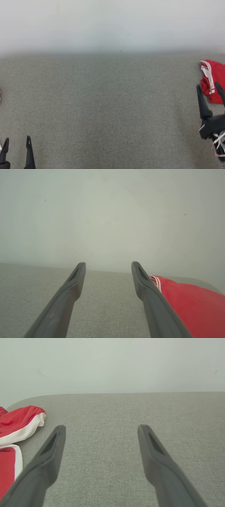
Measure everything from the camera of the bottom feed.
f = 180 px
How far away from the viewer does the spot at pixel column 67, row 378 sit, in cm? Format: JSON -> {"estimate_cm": 63.8}
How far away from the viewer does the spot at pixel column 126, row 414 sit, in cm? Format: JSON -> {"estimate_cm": 36.6}
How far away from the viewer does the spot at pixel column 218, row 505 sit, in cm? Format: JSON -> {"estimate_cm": 20.5}
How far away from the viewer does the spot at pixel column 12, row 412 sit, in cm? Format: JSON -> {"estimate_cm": 35.5}
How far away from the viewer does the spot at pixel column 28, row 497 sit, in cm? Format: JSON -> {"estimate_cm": 6.3}
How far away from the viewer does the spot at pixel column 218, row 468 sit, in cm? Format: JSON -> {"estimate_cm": 24.4}
